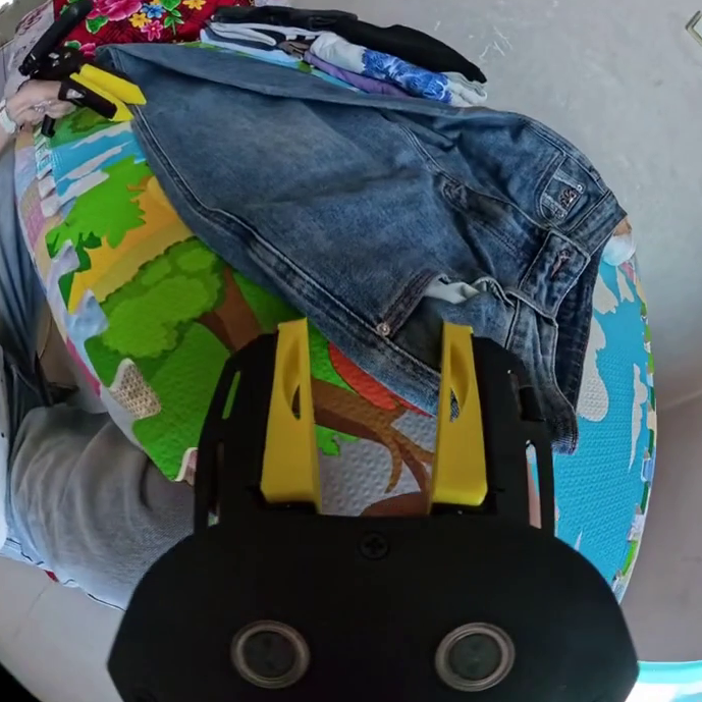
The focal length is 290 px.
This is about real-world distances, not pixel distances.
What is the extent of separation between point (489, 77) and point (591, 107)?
0.308 m

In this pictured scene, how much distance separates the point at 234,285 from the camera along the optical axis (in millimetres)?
209

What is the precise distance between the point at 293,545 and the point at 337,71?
0.806 metres

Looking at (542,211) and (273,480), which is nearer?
(273,480)

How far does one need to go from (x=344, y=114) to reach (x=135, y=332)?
39.7 cm

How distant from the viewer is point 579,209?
304 mm

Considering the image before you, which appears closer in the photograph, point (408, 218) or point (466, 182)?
point (408, 218)

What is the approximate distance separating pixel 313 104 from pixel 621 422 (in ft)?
2.028

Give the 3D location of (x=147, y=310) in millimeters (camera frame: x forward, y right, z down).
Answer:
(188, -157, -28)

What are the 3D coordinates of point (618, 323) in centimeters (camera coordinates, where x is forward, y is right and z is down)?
(33.6, 43.6, -3.4)

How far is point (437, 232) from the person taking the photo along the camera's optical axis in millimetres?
253

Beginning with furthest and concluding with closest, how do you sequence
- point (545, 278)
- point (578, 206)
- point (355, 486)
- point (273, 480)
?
point (578, 206)
point (545, 278)
point (355, 486)
point (273, 480)

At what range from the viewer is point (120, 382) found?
6.51 inches

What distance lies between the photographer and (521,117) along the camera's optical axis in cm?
28.0

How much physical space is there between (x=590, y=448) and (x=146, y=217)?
50.6 centimetres

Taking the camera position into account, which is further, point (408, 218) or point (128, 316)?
point (408, 218)

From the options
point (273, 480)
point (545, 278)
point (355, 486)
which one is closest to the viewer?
point (273, 480)

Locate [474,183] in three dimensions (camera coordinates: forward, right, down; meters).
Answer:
(0.320, 0.164, -0.223)

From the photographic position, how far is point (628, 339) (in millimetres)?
327

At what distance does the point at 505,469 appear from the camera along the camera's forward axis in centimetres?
6.3

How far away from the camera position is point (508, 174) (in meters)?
0.333

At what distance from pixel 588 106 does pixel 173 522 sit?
1089 mm

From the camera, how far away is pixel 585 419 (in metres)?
0.241
